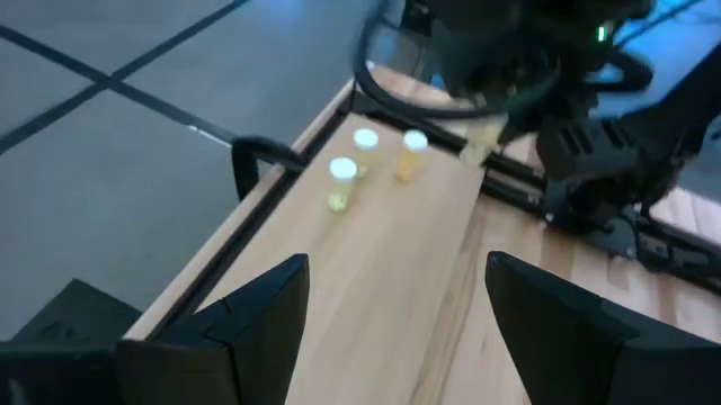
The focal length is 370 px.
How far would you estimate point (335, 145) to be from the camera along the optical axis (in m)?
0.46

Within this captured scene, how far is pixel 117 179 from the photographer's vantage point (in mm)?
1399

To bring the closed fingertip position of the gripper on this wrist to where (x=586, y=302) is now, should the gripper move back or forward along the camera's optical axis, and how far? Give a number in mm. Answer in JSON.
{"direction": "back", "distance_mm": 38}

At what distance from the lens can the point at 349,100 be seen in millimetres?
538

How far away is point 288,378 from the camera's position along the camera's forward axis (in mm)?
88

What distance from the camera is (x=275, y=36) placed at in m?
2.15

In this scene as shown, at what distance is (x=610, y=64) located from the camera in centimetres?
23.5

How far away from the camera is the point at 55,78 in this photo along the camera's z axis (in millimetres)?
1669

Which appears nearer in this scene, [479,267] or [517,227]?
[479,267]

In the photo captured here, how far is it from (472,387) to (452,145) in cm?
32.9

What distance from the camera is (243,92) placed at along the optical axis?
1.81 meters

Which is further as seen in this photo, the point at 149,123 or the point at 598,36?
the point at 149,123

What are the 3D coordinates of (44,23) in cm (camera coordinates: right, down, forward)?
(-167.1, -95.8, 189.0)

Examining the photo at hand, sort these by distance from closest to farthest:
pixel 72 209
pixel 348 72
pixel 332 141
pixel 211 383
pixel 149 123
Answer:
1. pixel 211 383
2. pixel 332 141
3. pixel 72 209
4. pixel 149 123
5. pixel 348 72

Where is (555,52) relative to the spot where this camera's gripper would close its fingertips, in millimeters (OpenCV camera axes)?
(103, -110, 104)

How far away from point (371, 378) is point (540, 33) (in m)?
0.28

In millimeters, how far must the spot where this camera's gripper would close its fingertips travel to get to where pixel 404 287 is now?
258

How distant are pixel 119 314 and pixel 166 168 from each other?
1.01 meters

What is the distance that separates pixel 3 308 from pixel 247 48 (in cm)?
157.7

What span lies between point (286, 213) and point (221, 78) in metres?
1.73

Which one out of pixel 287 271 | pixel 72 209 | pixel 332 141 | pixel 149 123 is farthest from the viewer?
pixel 149 123

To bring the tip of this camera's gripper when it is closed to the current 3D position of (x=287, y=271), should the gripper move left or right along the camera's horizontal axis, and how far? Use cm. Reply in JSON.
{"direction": "left", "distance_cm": 2.9}

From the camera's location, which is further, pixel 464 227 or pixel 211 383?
pixel 464 227

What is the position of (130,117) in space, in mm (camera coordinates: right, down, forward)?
(-1033, -391, 1595)

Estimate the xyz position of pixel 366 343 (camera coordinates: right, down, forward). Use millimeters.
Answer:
(2, 121, 320)

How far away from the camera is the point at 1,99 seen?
1.54 m

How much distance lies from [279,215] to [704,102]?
1.386ft
